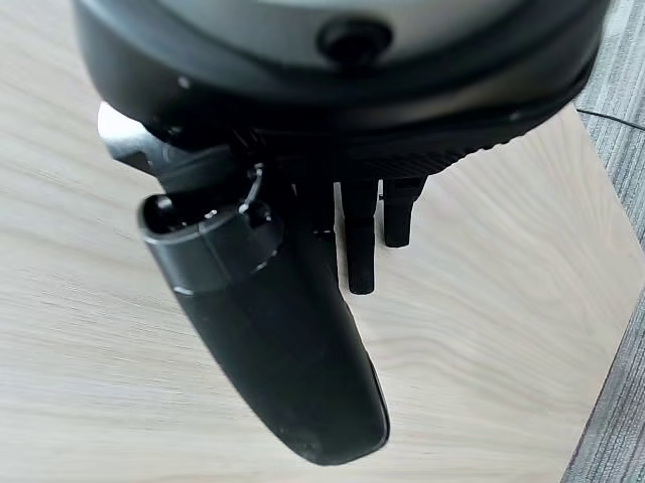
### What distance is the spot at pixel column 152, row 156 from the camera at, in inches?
Looks like 2.2 in.

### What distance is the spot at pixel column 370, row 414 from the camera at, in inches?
Looks like 3.2 in.

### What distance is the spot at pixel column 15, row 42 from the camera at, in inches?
Looks like 3.6 in.

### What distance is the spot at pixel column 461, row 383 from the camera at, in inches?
Looks like 9.7 in.

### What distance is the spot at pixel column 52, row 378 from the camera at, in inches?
Looks like 4.7 in.

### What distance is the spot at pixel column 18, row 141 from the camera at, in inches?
Looks like 3.5 in.

